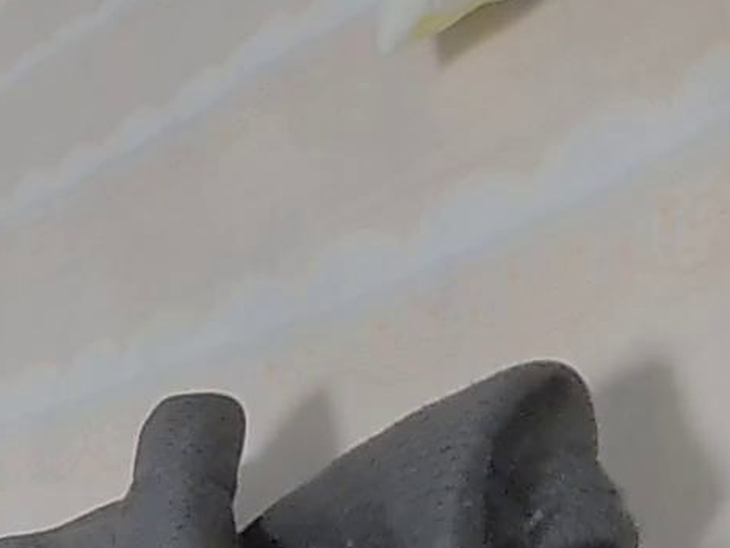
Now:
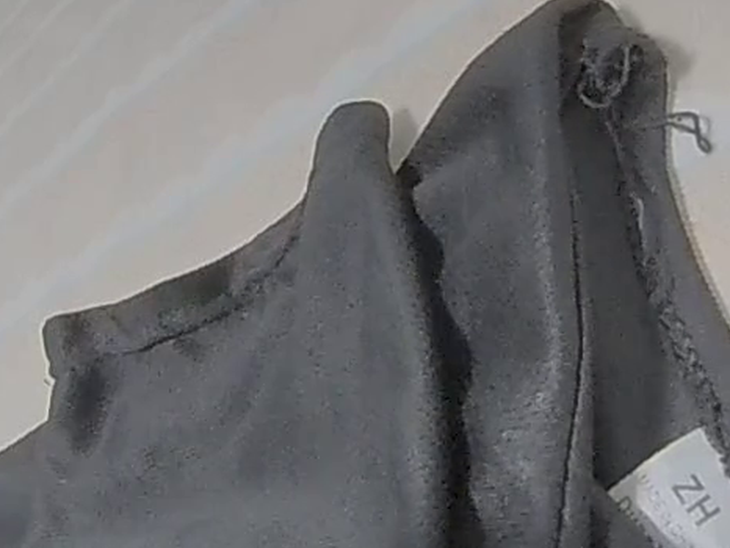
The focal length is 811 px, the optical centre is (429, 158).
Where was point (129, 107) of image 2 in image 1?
[1, 231]
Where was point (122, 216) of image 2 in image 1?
out of view
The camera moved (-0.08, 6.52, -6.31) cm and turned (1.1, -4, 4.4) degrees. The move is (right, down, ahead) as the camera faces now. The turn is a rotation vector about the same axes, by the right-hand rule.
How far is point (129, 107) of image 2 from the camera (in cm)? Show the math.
Match in image 1: (1, 231)
Lens distortion: too large to triangulate
Depth by eye ≈ 34.4 cm
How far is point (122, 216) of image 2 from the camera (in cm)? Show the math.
Match in image 1: out of view, so can't triangulate
Depth by eye ≈ 30.3 cm
